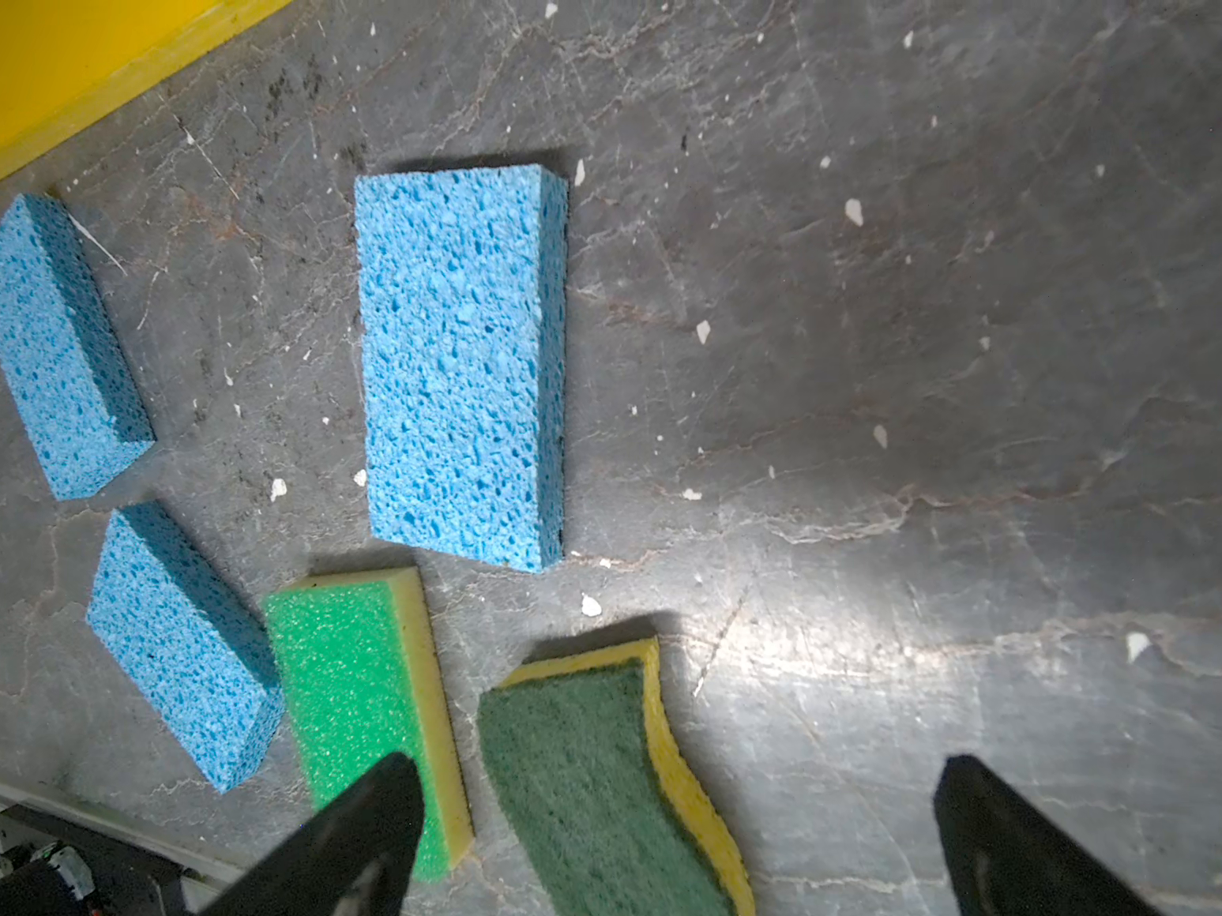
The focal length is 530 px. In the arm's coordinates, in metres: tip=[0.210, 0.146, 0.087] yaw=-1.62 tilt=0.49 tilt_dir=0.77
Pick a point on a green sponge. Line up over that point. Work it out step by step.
Green sponge: at (348, 626)
Where the gripper would land: (766, 610)
Error right in the image ≈ -0.159 m
Error up in the image ≈ -0.020 m
Image right, in the arm's axes = (cos(yaw), sin(yaw)) = (cos(-1.62), sin(-1.62)) = (-0.049, -0.999)
Image up, in the arm's axes = (-sin(yaw), cos(yaw)) = (0.999, -0.049)
Move = error right × image right + error up × image up = -0.159 × (-0.049, -0.999) + (-0.020) × (0.999, -0.049) = (-0.012, 0.160) m
Goal = tip + move = (0.210, 0.146) + (-0.012, 0.160) = (0.198, 0.306) m
Distance to move = √((-0.012)² + 0.160²) = 0.160 m
Lined up already (within 0.02 m)? 0.160 ≥ 0.02, so no
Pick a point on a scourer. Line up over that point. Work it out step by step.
Scourer: at (622, 834)
Where the gripper would land: (766, 610)
Error right in the image ≈ -0.040 m
Error up in the image ≈ -0.067 m
Image right, in the arm's axes = (cos(yaw), sin(yaw)) = (cos(-1.62), sin(-1.62)) = (-0.049, -0.999)
Image up, in the arm's axes = (-sin(yaw), cos(yaw)) = (0.999, -0.049)
Move = error right × image right + error up × image up = -0.040 × (-0.049, -0.999) + (-0.067) × (0.999, -0.049) = (-0.065, 0.043) m
Goal = tip + move = (0.210, 0.146) + (-0.065, 0.043) = (0.145, 0.189) m
Distance to move = √((-0.065)² + 0.043²) = 0.078 m
Lined up already (within 0.02 m)? 0.078 ≥ 0.02, so no
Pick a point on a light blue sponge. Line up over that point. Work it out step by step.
Light blue sponge: at (459, 234)
Where the gripper would land: (766, 610)
Error right in the image ≈ -0.097 m
Error up in the image ≈ 0.111 m
Image right, in the arm's axes = (cos(yaw), sin(yaw)) = (cos(-1.62), sin(-1.62)) = (-0.049, -0.999)
Image up, in the arm's axes = (-sin(yaw), cos(yaw)) = (0.999, -0.049)
Move = error right × image right + error up × image up = -0.097 × (-0.049, -0.999) + 0.111 × (0.999, -0.049) = (0.116, 0.091) m
Goal = tip + move = (0.210, 0.146) + (0.116, 0.091) = (0.326, 0.237) m
Distance to move = √(0.116² + 0.091²) = 0.147 m
Lined up already (within 0.02 m)? 0.147 ≥ 0.02, so no
